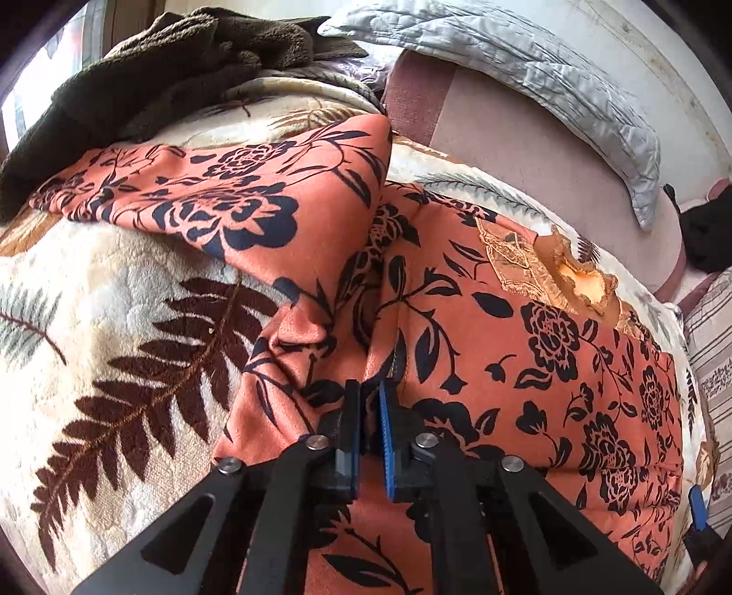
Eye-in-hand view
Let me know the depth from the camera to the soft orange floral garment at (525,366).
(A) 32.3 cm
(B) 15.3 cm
(B) 15.3 cm

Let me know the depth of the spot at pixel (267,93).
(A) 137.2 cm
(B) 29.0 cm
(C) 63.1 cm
(B) 29.0 cm

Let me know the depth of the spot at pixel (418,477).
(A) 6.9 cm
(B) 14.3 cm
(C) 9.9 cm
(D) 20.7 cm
(A) 6.9 cm

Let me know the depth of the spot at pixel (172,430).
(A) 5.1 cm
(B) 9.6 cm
(B) 9.6 cm

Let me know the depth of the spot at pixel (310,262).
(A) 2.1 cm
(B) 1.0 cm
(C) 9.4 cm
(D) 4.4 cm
(C) 9.4 cm

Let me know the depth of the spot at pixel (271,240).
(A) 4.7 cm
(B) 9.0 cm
(B) 9.0 cm

